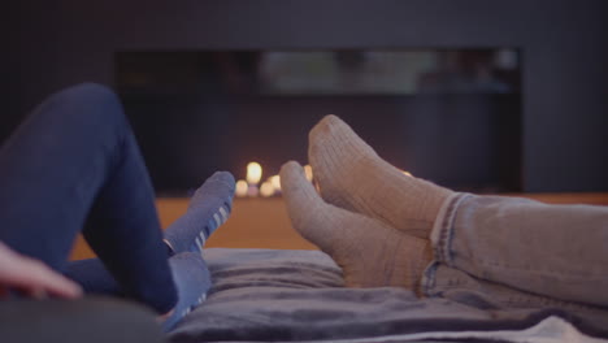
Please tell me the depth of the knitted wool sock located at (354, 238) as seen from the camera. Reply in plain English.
The knitted wool sock located at (354, 238) lies at roughly 1.29 m from the camera.
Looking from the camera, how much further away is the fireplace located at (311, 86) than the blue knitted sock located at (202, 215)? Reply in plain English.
The front-to-back separation from the blue knitted sock located at (202, 215) back to the fireplace located at (311, 86) is 1.63 m.
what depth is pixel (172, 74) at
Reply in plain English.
In this image, the depth of pixel (172, 74) is roughly 2.99 m.
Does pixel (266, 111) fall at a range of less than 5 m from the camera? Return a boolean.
True
